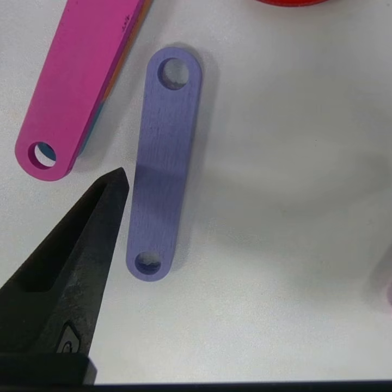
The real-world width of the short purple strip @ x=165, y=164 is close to 2 cm.
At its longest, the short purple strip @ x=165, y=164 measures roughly 9 cm.
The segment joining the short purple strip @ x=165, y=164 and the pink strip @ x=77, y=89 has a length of 4 cm.
